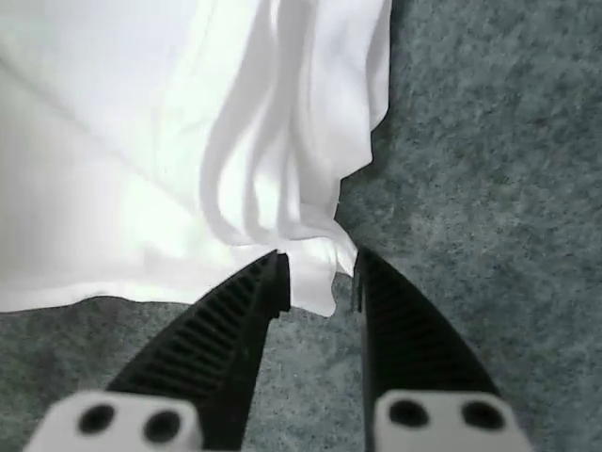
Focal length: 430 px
Estimate depth: the surface at column 388, row 88.
Answer: roughly 146 mm
Estimate depth: the surface at column 57, row 70.
Answer: roughly 157 mm
Estimate depth: the surface at column 561, row 203.
Answer: roughly 160 mm
